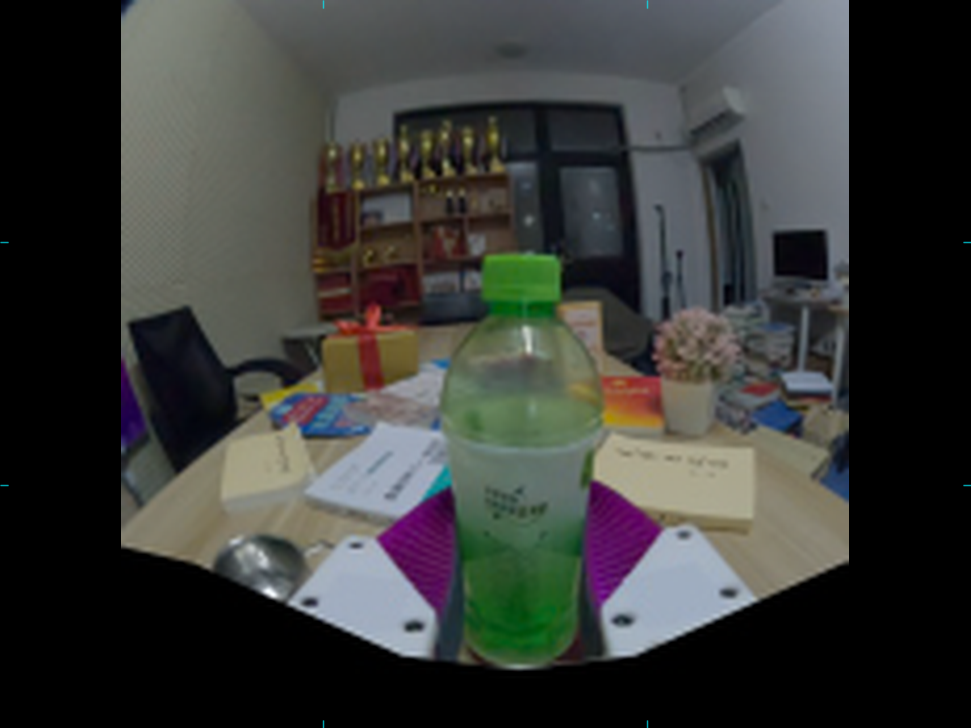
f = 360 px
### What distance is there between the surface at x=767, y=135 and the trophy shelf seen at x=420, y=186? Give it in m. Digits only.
2.87

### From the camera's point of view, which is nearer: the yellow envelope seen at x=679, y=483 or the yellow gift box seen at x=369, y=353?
yellow envelope

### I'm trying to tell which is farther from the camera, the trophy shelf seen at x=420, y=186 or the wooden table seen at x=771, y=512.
trophy shelf

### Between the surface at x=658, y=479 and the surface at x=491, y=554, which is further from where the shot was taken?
surface at x=658, y=479

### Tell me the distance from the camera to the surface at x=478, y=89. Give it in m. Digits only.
2.60

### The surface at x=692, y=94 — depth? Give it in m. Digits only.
2.44

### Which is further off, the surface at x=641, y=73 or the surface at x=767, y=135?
surface at x=641, y=73

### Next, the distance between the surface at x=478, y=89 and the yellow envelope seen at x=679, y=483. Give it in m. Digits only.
3.46

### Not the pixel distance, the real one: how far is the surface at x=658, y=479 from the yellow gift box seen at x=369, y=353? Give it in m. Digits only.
0.51

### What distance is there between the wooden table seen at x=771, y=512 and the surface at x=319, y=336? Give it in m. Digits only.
2.54

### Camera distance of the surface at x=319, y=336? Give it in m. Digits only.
2.33

